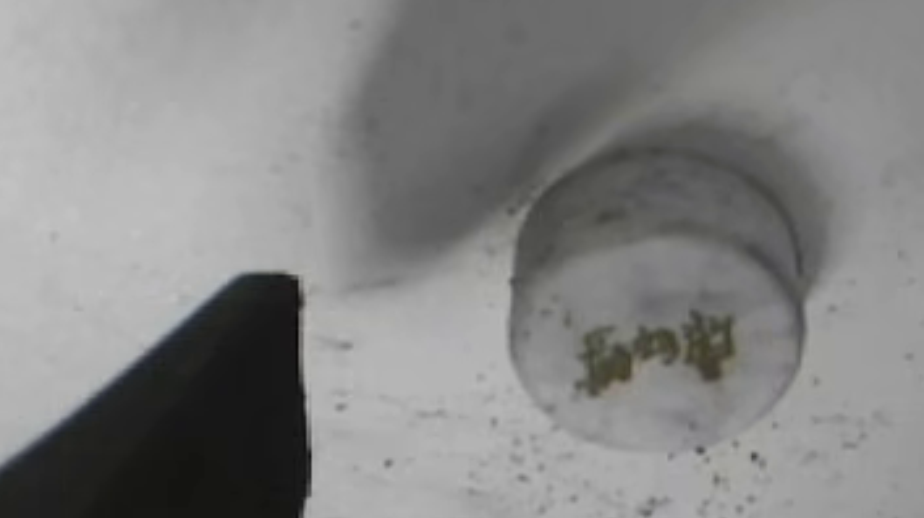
Current distance from fingertips to the cap?
Answer: Approximately 7 mm.
